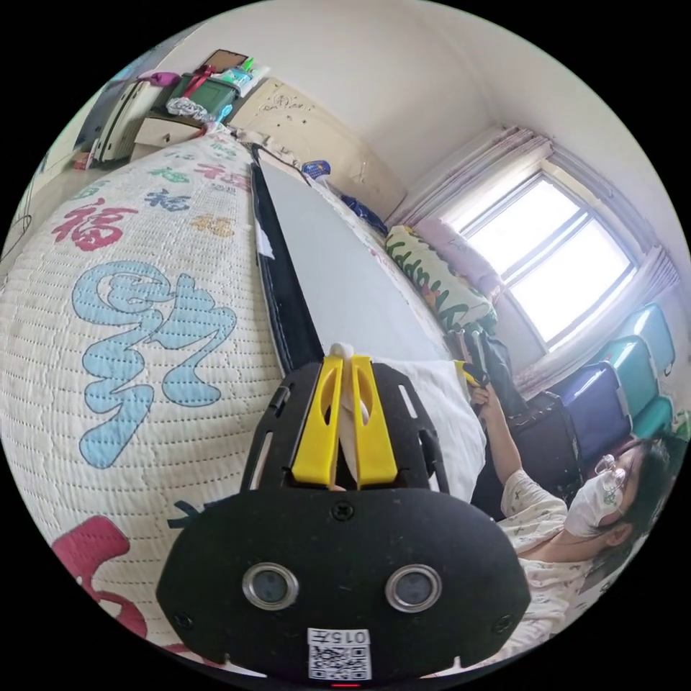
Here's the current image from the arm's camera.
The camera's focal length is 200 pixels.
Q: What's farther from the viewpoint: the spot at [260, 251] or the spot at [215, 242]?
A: the spot at [260, 251]
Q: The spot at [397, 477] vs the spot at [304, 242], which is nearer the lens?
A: the spot at [397, 477]
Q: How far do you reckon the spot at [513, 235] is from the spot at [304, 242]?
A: 97.0 inches
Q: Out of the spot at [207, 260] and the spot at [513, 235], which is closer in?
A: the spot at [207, 260]
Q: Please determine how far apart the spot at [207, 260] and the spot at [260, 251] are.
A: 3.5 inches
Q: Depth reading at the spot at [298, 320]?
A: 9.7 inches
